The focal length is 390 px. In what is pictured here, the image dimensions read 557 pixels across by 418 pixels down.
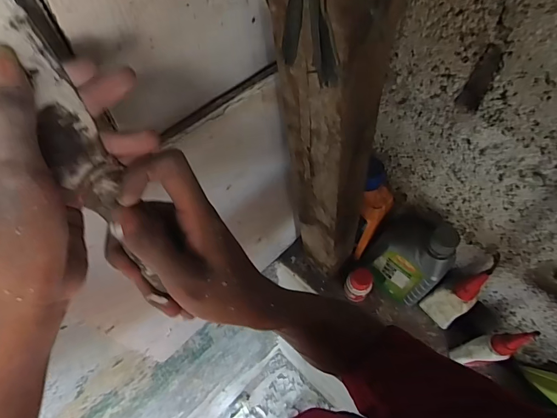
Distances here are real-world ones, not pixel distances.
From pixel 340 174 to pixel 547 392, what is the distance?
48.9 cm

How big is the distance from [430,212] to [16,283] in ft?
1.615

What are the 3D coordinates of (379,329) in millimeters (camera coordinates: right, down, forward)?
(106, 126, 409)

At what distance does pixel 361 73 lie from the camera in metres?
0.260

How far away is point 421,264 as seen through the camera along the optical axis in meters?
0.530

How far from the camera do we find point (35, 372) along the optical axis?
0.214 m

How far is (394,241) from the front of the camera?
55.5 cm

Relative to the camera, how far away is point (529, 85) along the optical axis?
0.317 metres

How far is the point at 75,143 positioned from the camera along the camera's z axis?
205mm

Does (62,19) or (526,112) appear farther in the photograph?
(526,112)

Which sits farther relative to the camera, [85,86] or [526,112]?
[526,112]

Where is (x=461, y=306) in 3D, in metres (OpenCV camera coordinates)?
(0.268, 0.143, 0.569)

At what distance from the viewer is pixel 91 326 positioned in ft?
1.316

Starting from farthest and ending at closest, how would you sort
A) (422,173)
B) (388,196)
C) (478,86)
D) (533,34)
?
1. (388,196)
2. (422,173)
3. (478,86)
4. (533,34)

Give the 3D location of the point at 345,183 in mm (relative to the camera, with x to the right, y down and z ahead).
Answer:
(67, -25, 387)

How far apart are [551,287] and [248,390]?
122.5 cm

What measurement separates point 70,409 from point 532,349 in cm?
64.6

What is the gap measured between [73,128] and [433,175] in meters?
0.407

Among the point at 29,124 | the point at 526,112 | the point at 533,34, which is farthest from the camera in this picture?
the point at 526,112

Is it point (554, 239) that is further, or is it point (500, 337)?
point (500, 337)

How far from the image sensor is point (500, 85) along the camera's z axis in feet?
1.104

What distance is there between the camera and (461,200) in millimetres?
471
